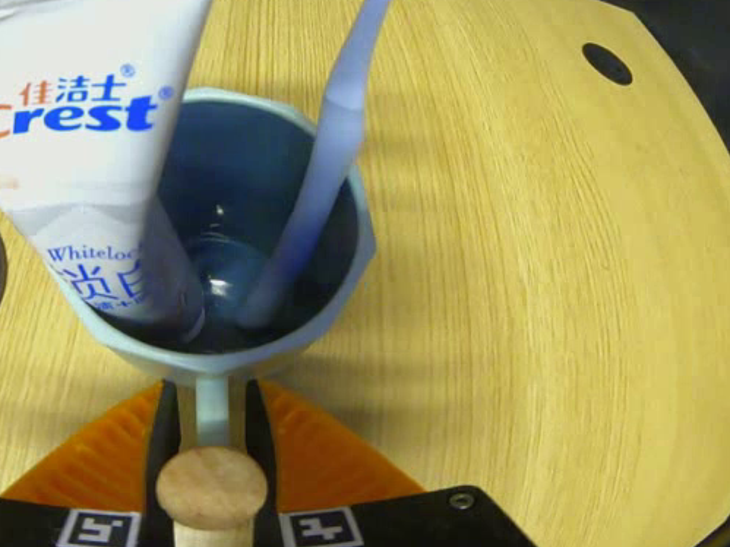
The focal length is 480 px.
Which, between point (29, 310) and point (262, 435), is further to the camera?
point (29, 310)

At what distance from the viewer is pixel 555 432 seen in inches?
8.50

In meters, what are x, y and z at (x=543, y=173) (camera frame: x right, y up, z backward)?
(0.114, 0.064, -0.279)

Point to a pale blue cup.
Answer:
(340, 228)

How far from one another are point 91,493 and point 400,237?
0.615ft

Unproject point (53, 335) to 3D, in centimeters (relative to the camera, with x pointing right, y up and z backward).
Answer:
(-12.8, -3.3, -17.1)

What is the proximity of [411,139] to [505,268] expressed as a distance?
0.093m

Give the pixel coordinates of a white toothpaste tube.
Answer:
(63,91)

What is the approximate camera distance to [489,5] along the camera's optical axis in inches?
13.45

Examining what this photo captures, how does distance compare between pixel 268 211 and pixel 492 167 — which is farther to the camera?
pixel 492 167

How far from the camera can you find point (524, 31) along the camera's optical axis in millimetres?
338

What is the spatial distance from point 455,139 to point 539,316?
0.120 metres

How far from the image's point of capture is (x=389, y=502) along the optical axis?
3.16 inches

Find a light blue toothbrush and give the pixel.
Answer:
(354, 53)

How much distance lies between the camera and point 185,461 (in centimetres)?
8.3

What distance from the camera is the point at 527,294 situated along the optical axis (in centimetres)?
24.3

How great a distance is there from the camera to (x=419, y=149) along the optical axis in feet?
0.849

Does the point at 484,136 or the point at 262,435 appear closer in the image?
the point at 262,435

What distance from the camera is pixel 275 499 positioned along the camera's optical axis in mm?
81

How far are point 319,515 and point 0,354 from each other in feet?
0.554
